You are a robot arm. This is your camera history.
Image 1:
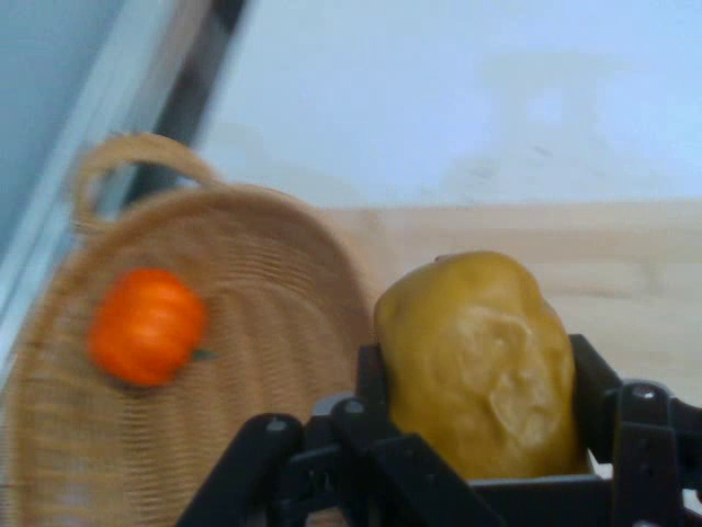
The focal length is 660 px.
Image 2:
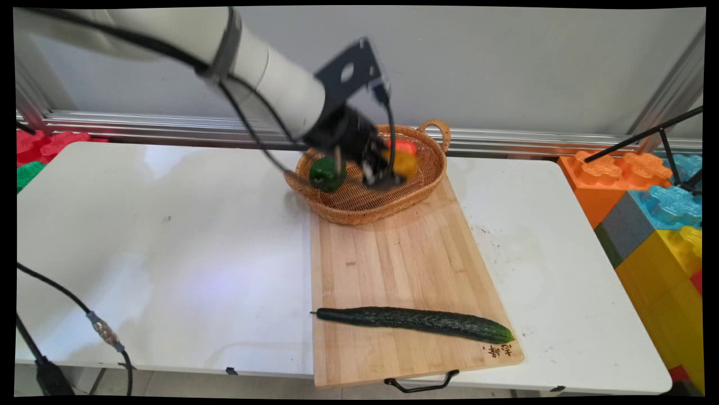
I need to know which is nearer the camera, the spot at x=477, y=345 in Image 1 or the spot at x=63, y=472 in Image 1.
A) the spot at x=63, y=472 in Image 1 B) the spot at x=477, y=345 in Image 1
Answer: B) the spot at x=477, y=345 in Image 1
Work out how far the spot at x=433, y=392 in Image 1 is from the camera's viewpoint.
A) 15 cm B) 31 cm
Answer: A) 15 cm
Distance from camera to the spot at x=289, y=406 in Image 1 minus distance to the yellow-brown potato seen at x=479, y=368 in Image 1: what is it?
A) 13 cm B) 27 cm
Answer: B) 27 cm
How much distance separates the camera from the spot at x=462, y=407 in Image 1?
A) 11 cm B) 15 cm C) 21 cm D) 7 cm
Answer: B) 15 cm
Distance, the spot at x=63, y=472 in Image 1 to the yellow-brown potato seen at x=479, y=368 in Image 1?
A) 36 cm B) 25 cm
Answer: A) 36 cm
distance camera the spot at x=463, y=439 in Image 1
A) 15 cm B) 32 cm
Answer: A) 15 cm
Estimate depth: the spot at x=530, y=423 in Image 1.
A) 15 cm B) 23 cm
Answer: A) 15 cm
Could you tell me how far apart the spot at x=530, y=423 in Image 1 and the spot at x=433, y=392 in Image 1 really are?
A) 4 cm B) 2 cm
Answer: B) 2 cm
